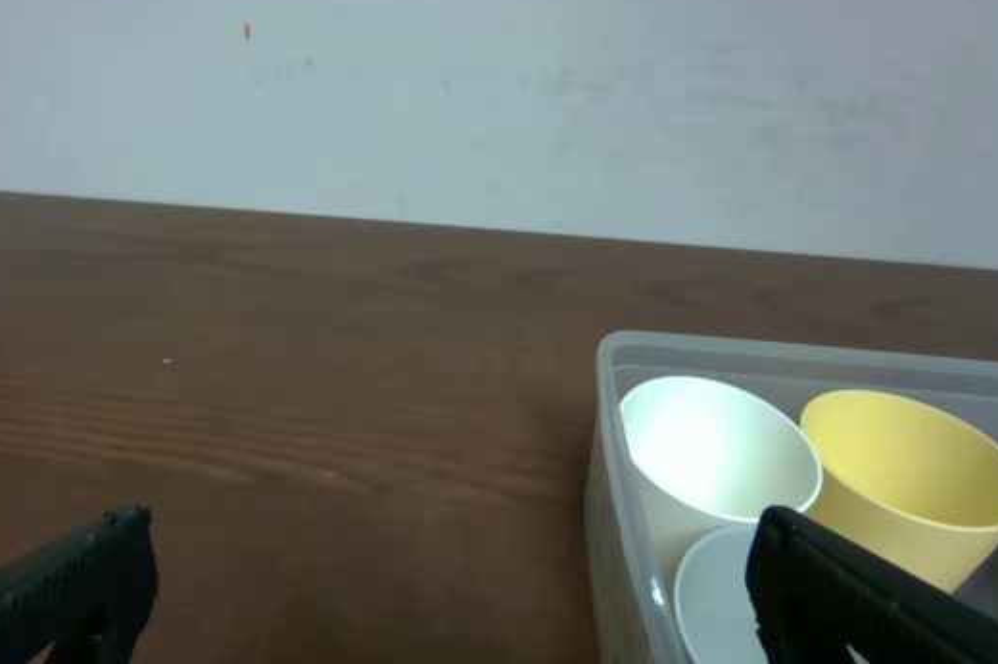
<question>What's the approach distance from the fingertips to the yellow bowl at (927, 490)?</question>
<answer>0.127 m</answer>
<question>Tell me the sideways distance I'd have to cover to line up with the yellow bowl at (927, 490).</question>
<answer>0.200 m to the right</answer>
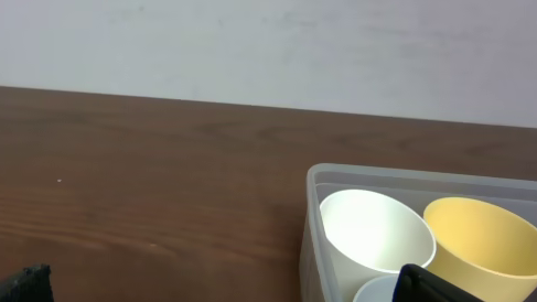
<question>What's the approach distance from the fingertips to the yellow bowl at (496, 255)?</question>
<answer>0.127 m</answer>
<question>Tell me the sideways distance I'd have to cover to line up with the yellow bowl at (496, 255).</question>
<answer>0.200 m to the right</answer>
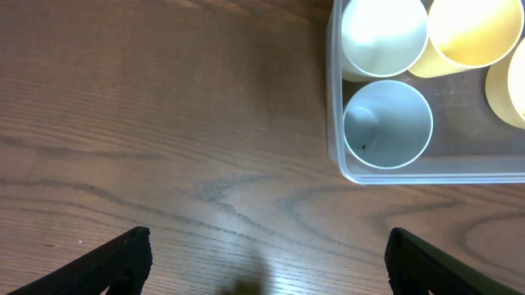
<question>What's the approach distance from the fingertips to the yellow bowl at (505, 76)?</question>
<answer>0.201 m</answer>
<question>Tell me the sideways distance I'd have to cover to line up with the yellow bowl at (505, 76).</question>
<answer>0.244 m to the right</answer>
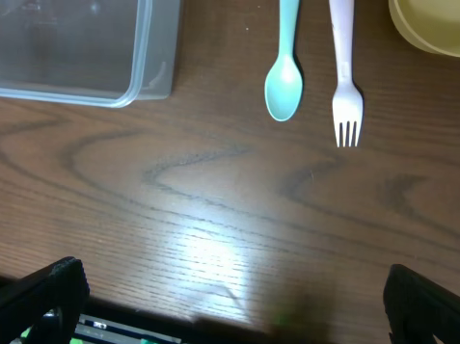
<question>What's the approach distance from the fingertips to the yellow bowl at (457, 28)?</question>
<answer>0.209 m</answer>
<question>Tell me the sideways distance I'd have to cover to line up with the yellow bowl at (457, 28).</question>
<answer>0.185 m to the right</answer>
